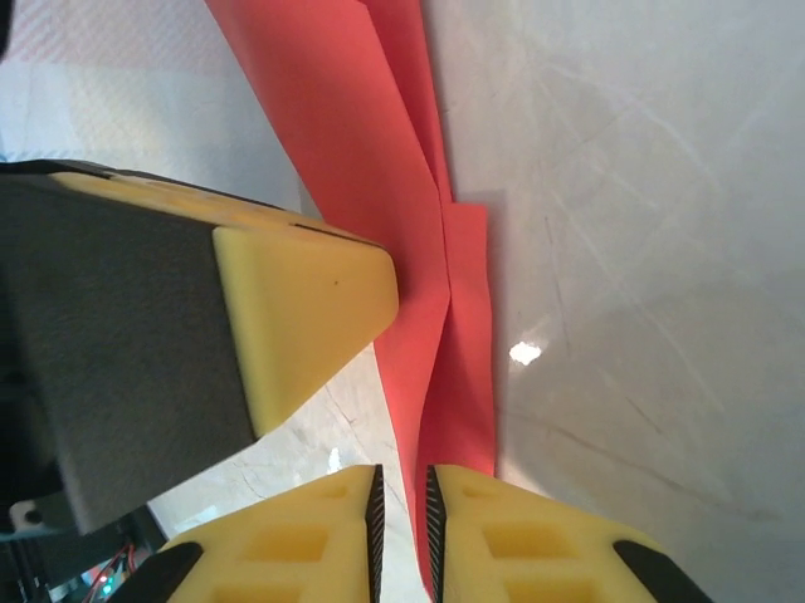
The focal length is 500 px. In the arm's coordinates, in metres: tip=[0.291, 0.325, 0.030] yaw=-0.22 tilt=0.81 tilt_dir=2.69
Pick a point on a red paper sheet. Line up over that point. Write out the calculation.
Red paper sheet: at (336, 69)
Where the gripper would land: (463, 451)
Gap right in the image ≈ -0.034 m
Gap up in the image ≈ 0.078 m
Image right, in the arm's axes = (cos(yaw), sin(yaw)) = (cos(-0.22), sin(-0.22)) = (0.976, -0.218)
Image up, in the arm's axes = (-sin(yaw), cos(yaw)) = (0.218, 0.976)
Move = gap right × image right + gap up × image up = -0.034 × (0.976, -0.218) + 0.078 × (0.218, 0.976) = (-0.016, 0.084) m
Target = tip + move = (0.291, 0.325) + (-0.016, 0.084) = (0.275, 0.409) m
Distance to move = √((-0.016)² + 0.084²) = 0.086 m
Already lined up (within 0.02 m)? 0.086 ≥ 0.02, so no
